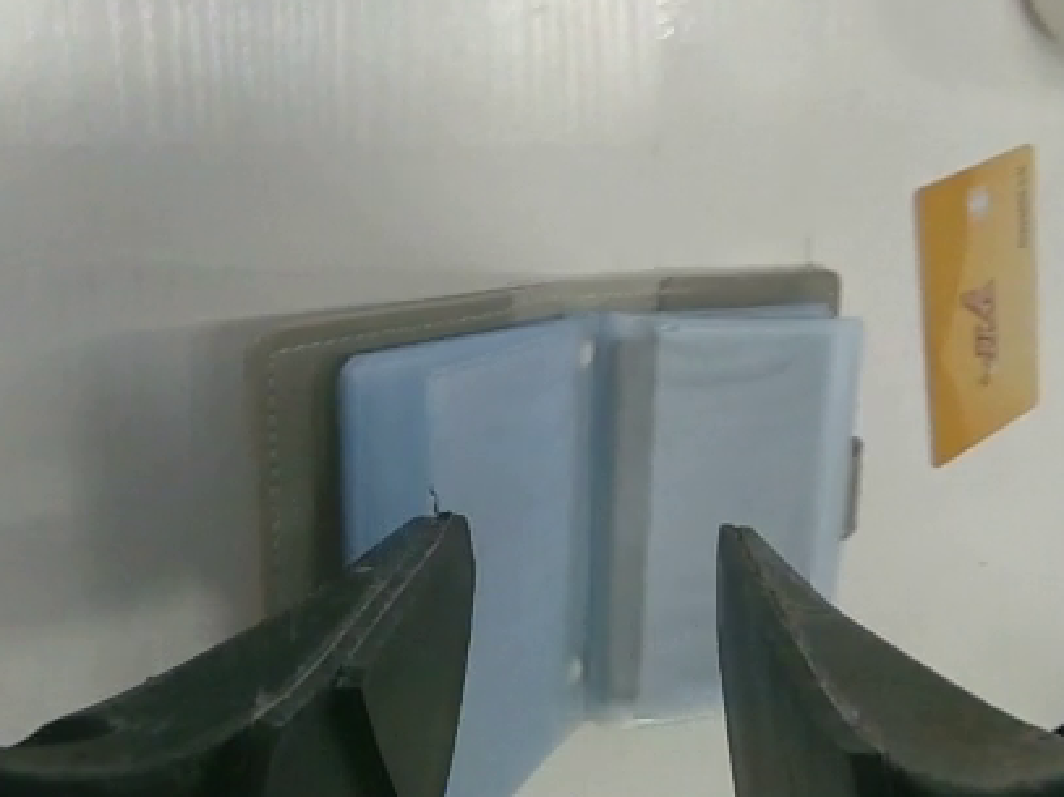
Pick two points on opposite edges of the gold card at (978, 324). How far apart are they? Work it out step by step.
Physical size ≈ 8.4 cm
Edges: (974, 169), (981, 441)
Size in pixels = sqrt((981 - 974)^2 + (441 - 169)^2) = 272 px
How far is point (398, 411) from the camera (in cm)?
16.9
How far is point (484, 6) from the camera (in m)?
0.19
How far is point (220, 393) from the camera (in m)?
0.18
